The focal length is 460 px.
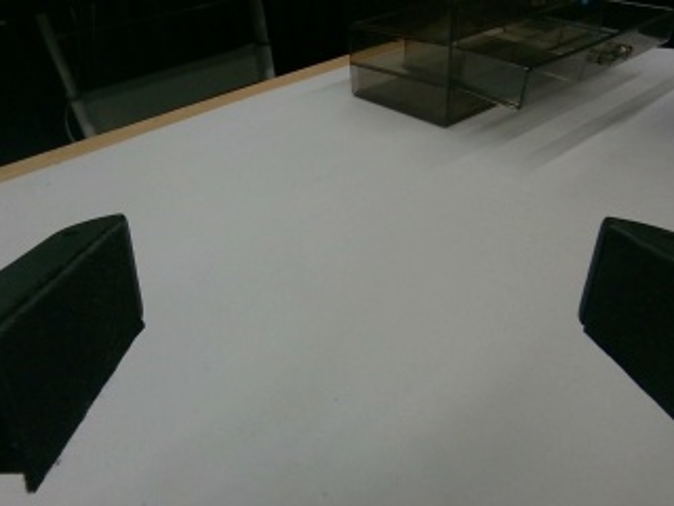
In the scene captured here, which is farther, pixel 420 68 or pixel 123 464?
pixel 420 68

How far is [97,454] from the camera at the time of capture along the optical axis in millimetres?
187

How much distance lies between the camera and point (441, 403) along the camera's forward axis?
0.634 feet

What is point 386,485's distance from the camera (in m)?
0.167

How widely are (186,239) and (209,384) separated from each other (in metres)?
0.128

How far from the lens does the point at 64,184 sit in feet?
1.283

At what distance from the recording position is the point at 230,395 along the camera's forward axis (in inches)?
8.10

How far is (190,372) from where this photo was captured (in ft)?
0.715

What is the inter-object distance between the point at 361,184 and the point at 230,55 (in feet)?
3.867

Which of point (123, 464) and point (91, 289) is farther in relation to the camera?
point (123, 464)

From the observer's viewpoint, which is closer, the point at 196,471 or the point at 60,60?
the point at 196,471

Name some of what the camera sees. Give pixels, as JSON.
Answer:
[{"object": "drawer box", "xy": [500, 49]}]

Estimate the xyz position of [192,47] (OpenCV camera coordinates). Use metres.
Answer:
(-0.420, -0.597, 1.314)

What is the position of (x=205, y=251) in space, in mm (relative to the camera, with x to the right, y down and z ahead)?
(-86, -1, 295)

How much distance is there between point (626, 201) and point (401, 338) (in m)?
0.190

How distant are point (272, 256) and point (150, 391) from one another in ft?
0.356

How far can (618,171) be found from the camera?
13.04 inches

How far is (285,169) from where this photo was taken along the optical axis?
0.378 metres
